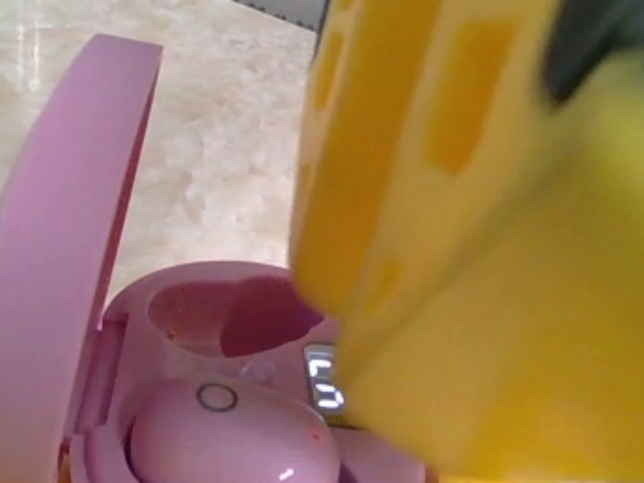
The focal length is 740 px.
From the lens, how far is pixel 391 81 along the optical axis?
8.3 centimetres

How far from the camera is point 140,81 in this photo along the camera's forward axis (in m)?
0.073

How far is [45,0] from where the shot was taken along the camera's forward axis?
62.3cm

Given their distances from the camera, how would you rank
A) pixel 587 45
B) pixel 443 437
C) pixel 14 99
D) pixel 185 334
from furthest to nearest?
pixel 14 99 > pixel 185 334 > pixel 443 437 > pixel 587 45

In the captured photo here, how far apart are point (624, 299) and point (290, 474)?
41 mm

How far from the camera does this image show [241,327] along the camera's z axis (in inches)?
4.26

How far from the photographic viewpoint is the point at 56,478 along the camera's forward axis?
0.231 ft

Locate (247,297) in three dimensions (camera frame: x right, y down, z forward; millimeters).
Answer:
(-11, 8, 108)

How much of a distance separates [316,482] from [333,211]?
3.1cm

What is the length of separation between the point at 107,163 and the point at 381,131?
0.114ft

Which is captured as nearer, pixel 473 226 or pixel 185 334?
pixel 473 226

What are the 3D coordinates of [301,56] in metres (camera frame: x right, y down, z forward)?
(-0.019, -0.167, 0.659)

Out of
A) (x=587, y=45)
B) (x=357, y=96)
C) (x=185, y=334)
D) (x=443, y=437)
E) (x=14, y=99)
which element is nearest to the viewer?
(x=587, y=45)

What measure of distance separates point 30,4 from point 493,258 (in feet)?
2.179

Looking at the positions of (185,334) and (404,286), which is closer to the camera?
(404,286)

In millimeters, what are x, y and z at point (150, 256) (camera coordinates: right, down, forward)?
(-99, 8, 416)

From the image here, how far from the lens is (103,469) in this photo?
6.9 centimetres

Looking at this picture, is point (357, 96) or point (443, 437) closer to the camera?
point (443, 437)

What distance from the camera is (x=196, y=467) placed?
0.069 meters

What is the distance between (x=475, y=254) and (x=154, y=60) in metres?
0.048

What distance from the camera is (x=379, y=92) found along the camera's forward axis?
83 mm

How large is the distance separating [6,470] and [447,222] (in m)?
0.043

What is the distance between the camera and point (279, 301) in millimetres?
108
